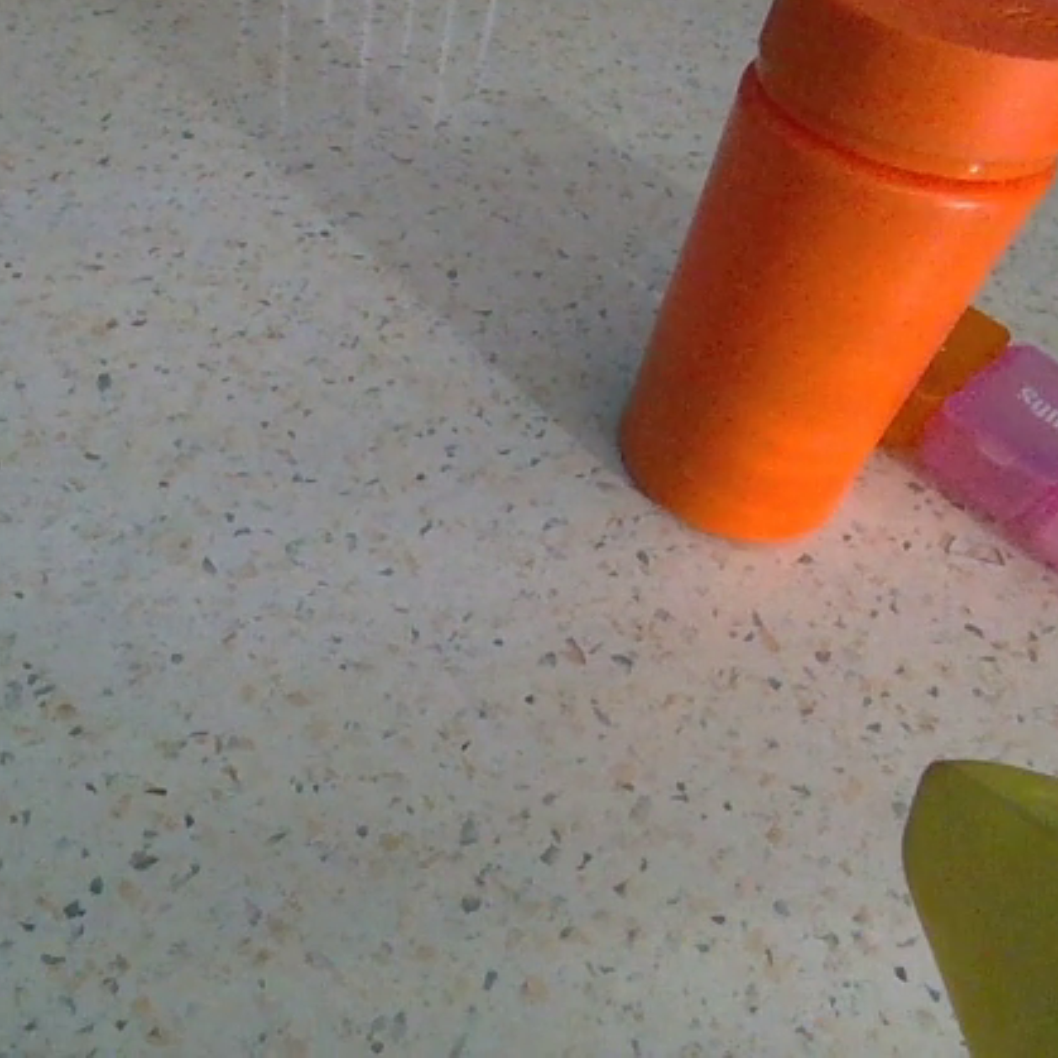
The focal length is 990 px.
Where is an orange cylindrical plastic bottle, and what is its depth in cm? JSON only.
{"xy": [935, 61], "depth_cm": 13.5}
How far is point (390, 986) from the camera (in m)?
0.150
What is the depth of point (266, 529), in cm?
20.4
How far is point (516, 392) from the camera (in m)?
0.236
